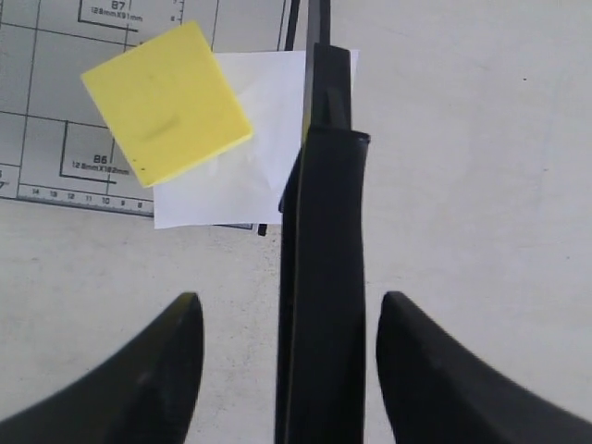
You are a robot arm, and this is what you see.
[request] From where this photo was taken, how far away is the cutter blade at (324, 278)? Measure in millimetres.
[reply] 108
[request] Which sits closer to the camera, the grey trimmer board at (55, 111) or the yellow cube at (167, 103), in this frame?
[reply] yellow cube
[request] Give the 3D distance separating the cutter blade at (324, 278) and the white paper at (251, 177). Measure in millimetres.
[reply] 182
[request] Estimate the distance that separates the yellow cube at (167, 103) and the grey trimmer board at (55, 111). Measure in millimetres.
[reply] 96
